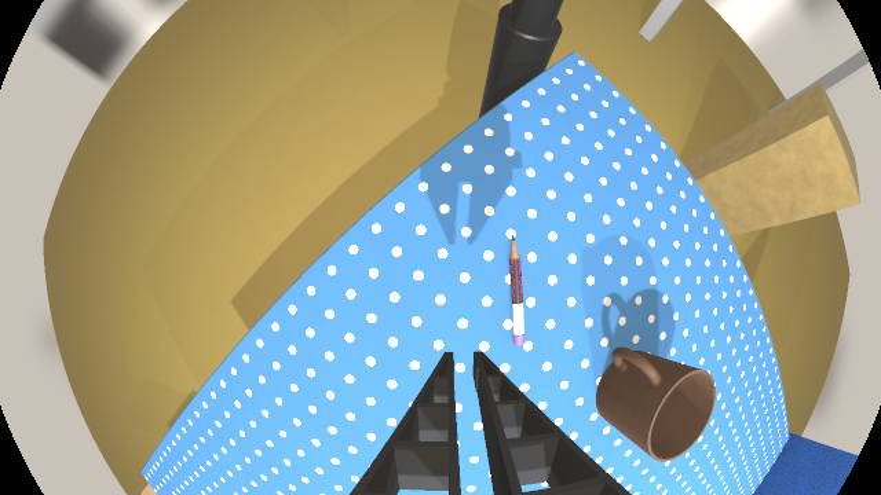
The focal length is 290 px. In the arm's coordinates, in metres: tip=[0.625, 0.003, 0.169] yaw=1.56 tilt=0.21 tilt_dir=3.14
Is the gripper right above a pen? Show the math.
Pen: at (516, 296)
Spot straight below the gripper: (455, 328)
Gap right in the image ≈ 0.057 m
Gap up in the image ≈ 0.031 m
Image right, in the arm's axes = (cos(yaw), sin(yaw)) = (cos(1.56), sin(1.56)) = (0.011, 1.000)
Image up, in the arm's axes = (-sin(yaw), cos(yaw)) = (-1.000, 0.011)
Move = gap right · image right + gap up · image up = 0.057 · (0.011, 1.000) + 0.031 · (-1.000, 0.011) = (-0.030, 0.057) m
New position = tip + move = (0.625, 0.003) + (-0.030, 0.057) = (0.595, 0.060) m
Distance to move = √((-0.030)² + 0.057²) = 0.064 m
Lined up (within 0.02 m)? 0.064 ≥ 0.02, so no
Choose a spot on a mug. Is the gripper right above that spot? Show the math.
Mug: at (644, 399)
Spot straight below the gripper: (455, 328)
Gap right in the image ≈ 0.161 m
Gap up in the image ≈ -0.062 m
Image right, in the arm's axes = (cos(yaw), sin(yaw)) = (cos(1.56), sin(1.56)) = (0.011, 1.000)
Image up, in the arm's axes = (-sin(yaw), cos(yaw)) = (-1.000, 0.011)
Move = gap right · image right + gap up · image up = 0.161 · (0.011, 1.000) + (-0.062) · (-1.000, 0.011) = (0.064, 0.160) m
New position = tip + move = (0.625, 0.003) + (0.064, 0.160) = (0.689, 0.163) m
Distance to move = √(0.064² + 0.160²) = 0.172 m
Lined up (within 0.02 m)? 0.172 ≥ 0.02, so no
